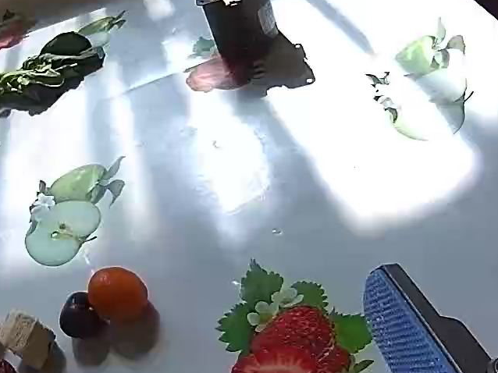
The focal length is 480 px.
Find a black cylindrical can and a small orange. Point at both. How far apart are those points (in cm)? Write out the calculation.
Black cylindrical can: pixel (239, 15), depth ≈ 37.4 cm
Small orange: pixel (117, 293), depth ≈ 24.0 cm
Difference in the image plane ≈ 19.5 cm
Depth difference = 37.4 - 24.0 = 13.4 cm
Straight-line distance = √(difference in the image plane² + depth difference²) = √(19.5² + 13.4²) = 23.7 cm
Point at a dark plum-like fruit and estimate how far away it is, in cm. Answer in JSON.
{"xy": [78, 318], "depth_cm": 24.2}
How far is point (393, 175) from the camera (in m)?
0.258
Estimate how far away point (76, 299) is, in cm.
24.9
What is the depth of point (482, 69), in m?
0.252
